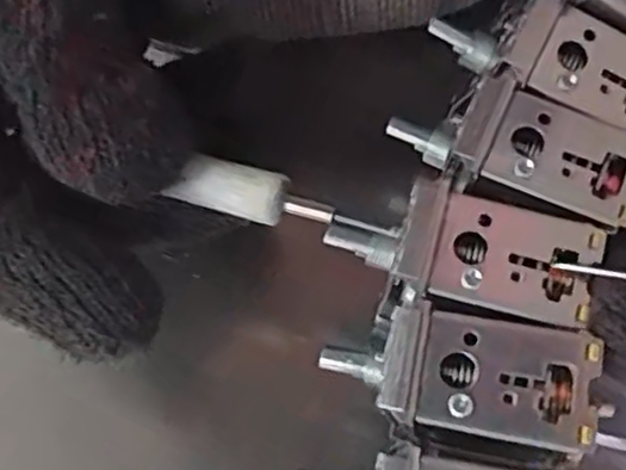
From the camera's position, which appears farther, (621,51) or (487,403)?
(621,51)

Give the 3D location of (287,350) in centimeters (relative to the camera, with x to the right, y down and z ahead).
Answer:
(-0.9, 3.9, 25.3)

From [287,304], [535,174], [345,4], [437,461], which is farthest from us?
[287,304]

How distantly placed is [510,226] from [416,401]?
0.131 feet

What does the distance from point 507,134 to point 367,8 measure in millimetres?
82

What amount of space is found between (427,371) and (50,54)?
0.094m

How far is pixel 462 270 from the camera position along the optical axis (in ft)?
0.483

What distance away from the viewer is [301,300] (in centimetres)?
24.3

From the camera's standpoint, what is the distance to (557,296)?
14.6 cm

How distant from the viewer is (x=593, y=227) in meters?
0.150

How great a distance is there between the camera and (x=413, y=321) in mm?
145

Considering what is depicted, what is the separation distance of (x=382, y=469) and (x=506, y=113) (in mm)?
78

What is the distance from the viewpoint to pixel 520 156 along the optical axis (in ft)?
0.513

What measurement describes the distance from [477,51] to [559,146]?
35 millimetres

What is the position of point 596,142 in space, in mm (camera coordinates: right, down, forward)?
(59, -19, 158)

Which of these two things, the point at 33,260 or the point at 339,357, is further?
the point at 339,357

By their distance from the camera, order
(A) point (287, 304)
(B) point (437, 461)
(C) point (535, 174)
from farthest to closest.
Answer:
(A) point (287, 304) > (C) point (535, 174) > (B) point (437, 461)

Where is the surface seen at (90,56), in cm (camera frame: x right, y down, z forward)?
(-4.4, -3.5, 14.1)

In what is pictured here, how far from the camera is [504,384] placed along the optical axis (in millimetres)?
140

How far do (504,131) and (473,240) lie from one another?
0.086ft

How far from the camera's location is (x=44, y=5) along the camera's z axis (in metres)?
0.137

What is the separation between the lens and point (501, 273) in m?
0.148

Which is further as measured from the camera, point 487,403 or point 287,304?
point 287,304
